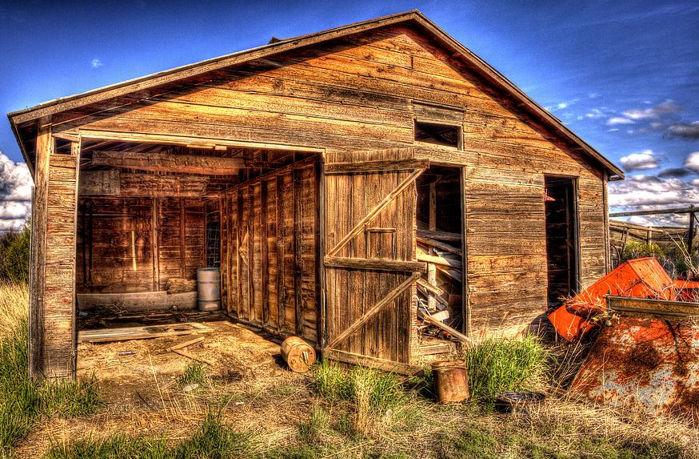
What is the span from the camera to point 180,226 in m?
13.5

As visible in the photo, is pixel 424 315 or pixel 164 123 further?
pixel 424 315

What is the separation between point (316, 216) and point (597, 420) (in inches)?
194

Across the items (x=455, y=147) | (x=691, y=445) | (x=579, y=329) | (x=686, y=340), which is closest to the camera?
(x=691, y=445)

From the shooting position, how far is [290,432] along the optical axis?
4.74 m

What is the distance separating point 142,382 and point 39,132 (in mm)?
3515

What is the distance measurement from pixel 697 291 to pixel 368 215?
4.51 metres

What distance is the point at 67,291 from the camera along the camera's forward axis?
5583 millimetres

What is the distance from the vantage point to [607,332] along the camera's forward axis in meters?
6.01

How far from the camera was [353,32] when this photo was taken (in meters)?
7.32

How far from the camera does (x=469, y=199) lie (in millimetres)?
8285

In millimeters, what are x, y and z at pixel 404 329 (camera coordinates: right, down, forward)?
(764, 1393, 6433)

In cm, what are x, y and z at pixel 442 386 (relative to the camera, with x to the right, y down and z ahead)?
(113, 190, 560)

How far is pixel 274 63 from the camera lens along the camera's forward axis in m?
6.91

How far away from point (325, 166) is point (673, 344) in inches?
200

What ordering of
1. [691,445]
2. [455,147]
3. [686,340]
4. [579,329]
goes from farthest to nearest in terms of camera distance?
[455,147] → [579,329] → [686,340] → [691,445]

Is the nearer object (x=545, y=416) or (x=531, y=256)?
(x=545, y=416)

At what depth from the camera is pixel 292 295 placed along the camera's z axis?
874 centimetres

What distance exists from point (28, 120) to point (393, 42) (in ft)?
18.1

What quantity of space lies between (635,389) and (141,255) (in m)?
12.0

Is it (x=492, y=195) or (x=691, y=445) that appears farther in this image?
(x=492, y=195)

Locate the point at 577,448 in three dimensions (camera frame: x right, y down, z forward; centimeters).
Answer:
(220, 211, 446)

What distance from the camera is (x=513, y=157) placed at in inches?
352
